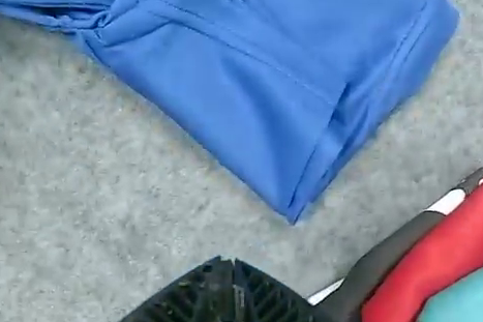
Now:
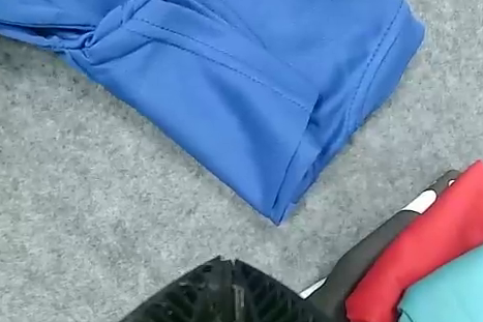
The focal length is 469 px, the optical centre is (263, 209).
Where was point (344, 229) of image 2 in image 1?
[364, 228]
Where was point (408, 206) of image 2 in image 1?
[433, 206]
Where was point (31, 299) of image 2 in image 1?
[40, 294]
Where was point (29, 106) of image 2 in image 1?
[34, 97]
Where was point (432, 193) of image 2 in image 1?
[461, 192]
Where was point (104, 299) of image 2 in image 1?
[113, 295]
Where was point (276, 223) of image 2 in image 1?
[292, 221]
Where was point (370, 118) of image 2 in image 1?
[396, 111]
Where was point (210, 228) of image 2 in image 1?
[222, 225]
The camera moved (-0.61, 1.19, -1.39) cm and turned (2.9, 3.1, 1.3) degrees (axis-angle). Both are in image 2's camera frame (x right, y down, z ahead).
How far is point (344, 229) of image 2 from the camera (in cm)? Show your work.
Same point in image 1: (364, 228)
Lens distortion: small
With the camera's turn undone = (364, 228) rotated by (-2.9, -3.1, -1.3) degrees = (339, 250)
Shift in y = 250 - 229 = 21 px
Pixels from centre = 250 - 209 = 41 px
Depth = (focal length * move down - pixels from centre * move ahead) / shift = (469 * 1.19 - 41 * (-1.39)) / 21 = (558.11 - (-56.99)) / 21 = 615.1 / 21 = 29.3 cm
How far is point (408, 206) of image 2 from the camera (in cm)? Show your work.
Same point in image 1: (433, 206)
Lens distortion: small
With the camera's turn undone = (433, 206) rotated by (-2.9, -3.1, -1.3) degrees = (405, 226)
Shift in y = 226 - 206 = 20 px
Pixels from centre = 226 - 209 = 17 px
Depth = (focal length * move down - pixels from centre * move ahead) / shift = (469 * 1.19 - 17 * (-1.39)) / 20 = (558.11 - (-23.63)) / 20 = 581.74 / 20 = 29.1 cm
